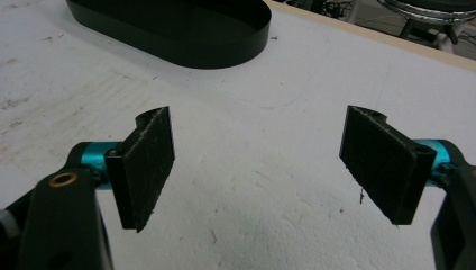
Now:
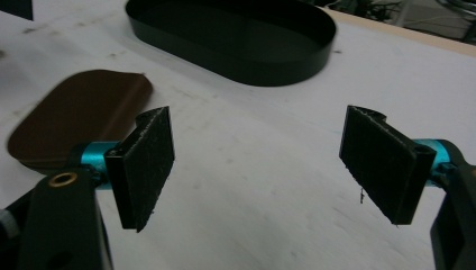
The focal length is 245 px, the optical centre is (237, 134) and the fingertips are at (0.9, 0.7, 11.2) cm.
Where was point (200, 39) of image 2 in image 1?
[144, 25]
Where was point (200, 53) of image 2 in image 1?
[140, 36]
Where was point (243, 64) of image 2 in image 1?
[180, 47]
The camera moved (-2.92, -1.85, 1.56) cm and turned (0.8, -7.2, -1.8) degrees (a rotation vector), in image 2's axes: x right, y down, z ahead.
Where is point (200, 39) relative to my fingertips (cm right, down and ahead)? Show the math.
Match in image 1: (144, 25)
Lens distortion: small
With the camera's turn undone = (144, 25) rotated by (-0.8, 7.2, 1.8) degrees = (181, 31)
Shift in x = 181 - 200 = -19 px
Pixels from centre = 181 - 237 = -56 px
Depth = (focal length * move right - pixels from centre * move ahead) / shift = (245 * (-2.92) - (-56) * 1.56) / (-19) = (-715.4 - (-87.36)) / (-19) = -628.04 / (-19) = 33.1 cm
Right of the camera = (x - centre x) * depth / focal length = (200 - 237) * 33.1 / 245 = -5.0 cm
Down from the camera = (y - centre y) * depth / focal length = (39 - 134) * 33.1 / 245 = -12.8 cm
Offset = (right, down, depth) - fingertips = (-5.0, -12.8, 33.1) - (0.9, 0.7, 11.2) = (-5.9, -13.5, 21.9) cm
Between the fingers? no
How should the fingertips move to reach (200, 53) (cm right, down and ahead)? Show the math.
Match in image 1: (140, 36)
Lens distortion: small
With the camera's turn undone = (140, 36) rotated by (-0.8, 7.2, 1.8) degrees = (177, 41)
Shift in x = 177 - 200 = -23 px
Pixels from centre = 177 - 237 = -60 px
Depth = (focal length * move right - pixels from centre * move ahead) / shift = (245 * (-2.92) - (-60) * 1.56) / (-23) = (-715.4 - (-93.6)) / (-23) = -621.8 / (-23) = 27.0 cm
Right of the camera = (x - centre x) * depth / focal length = (200 - 237) * 27.0 / 245 = -4.1 cm
Down from the camera = (y - centre y) * depth / focal length = (53 - 134) * 27.0 / 245 = -8.9 cm
Offset = (right, down, depth) - fingertips = (-4.1, -8.9, 27.0) - (0.9, 0.7, 11.2) = (-5.0, -9.6, 15.8) cm
Between the fingers? no
